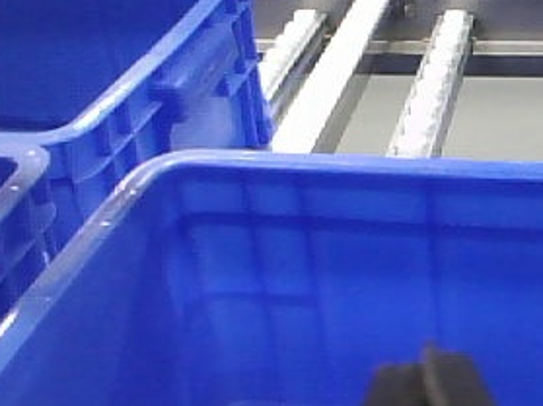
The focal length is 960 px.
Distance (the surface at (318, 220), the blue bin @ (372, 212)): 2.9 cm
measured distance the surface at (434, 127) to the surface at (429, 107): 3.4 cm
measured depth of the surface at (259, 270): 50.8 cm
depth of the blue bin @ (372, 212): 46.7 cm
depth to the surface at (318, 220): 47.9 cm
the surface at (434, 127) depth from viewpoint: 86.1 cm
depth reading for the surface at (429, 107): 88.8 cm
